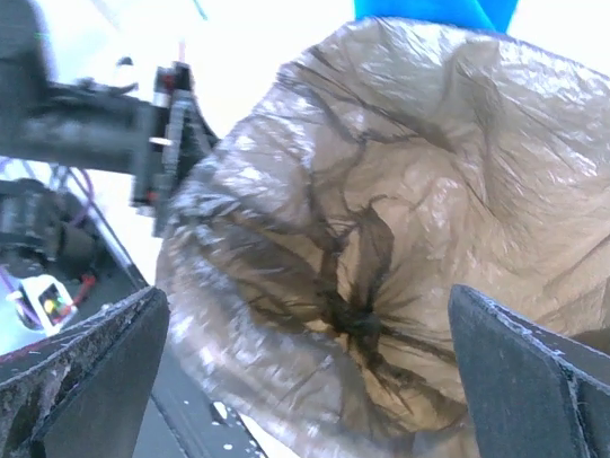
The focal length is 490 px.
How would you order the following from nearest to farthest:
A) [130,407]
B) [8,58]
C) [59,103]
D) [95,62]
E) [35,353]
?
[35,353]
[130,407]
[8,58]
[59,103]
[95,62]

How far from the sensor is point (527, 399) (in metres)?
0.09

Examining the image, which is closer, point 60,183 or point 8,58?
point 8,58

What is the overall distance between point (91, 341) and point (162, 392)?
44.8 cm

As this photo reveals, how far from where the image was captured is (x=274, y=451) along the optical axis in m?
0.46

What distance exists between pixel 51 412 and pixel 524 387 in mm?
88

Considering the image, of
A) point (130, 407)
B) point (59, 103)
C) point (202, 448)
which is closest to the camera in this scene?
point (130, 407)

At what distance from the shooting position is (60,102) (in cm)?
31.8

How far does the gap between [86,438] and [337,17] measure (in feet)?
1.99

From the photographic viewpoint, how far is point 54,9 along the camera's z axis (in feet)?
2.24

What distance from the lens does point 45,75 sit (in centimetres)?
29.1

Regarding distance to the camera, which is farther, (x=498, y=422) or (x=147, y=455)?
(x=147, y=455)

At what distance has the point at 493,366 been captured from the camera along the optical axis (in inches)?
4.41

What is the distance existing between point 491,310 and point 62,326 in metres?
0.57

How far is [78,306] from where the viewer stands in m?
0.58

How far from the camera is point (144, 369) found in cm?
12.9

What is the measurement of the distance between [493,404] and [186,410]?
1.462 feet

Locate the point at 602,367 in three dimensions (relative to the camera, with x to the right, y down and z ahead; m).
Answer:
(0.053, 0.024, 0.084)

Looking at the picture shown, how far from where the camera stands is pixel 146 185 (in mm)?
332

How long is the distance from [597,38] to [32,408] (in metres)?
0.60

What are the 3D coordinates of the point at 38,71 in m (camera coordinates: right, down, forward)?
(-0.152, -0.090, 0.281)

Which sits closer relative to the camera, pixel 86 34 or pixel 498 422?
pixel 498 422

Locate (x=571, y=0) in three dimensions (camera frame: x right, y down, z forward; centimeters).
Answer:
(29.5, -25.3, 52.6)
